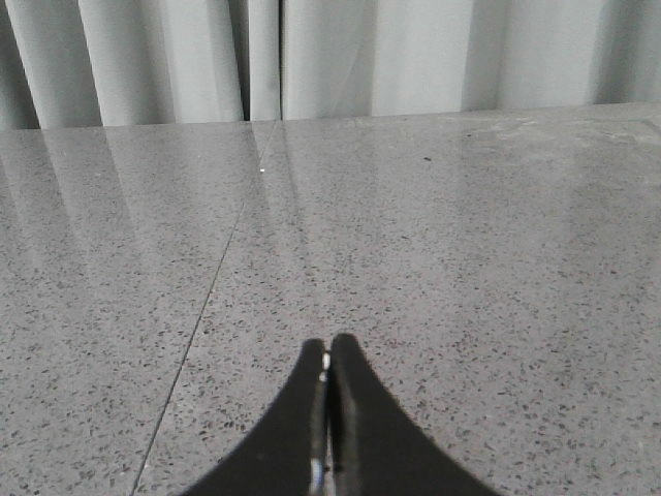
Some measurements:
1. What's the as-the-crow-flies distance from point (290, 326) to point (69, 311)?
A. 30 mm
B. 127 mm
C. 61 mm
B. 127 mm
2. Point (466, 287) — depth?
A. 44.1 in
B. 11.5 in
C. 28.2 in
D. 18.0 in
B. 11.5 in
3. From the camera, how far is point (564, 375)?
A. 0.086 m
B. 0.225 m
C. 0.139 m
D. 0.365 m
B. 0.225 m
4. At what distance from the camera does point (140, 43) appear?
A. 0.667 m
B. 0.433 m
A. 0.667 m
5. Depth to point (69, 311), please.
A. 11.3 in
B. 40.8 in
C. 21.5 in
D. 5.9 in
A. 11.3 in
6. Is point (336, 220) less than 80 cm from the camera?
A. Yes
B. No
A. Yes
